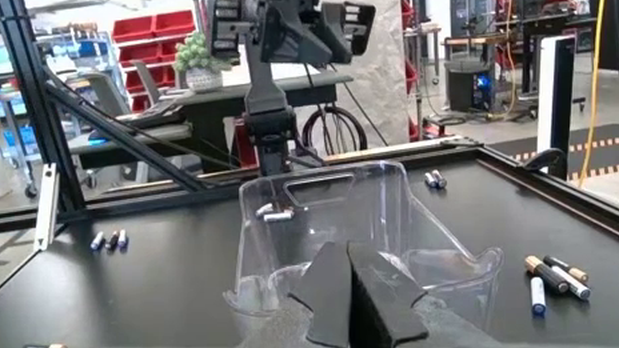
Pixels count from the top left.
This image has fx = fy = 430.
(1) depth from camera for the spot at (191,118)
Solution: ~1063mm
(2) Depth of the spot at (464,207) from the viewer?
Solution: ~571mm
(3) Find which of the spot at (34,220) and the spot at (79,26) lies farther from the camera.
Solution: the spot at (79,26)
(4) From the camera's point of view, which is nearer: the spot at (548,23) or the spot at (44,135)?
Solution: the spot at (44,135)
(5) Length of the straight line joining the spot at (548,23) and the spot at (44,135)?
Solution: ~3979mm
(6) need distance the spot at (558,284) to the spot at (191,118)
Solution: ~881mm
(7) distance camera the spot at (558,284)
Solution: ~382mm
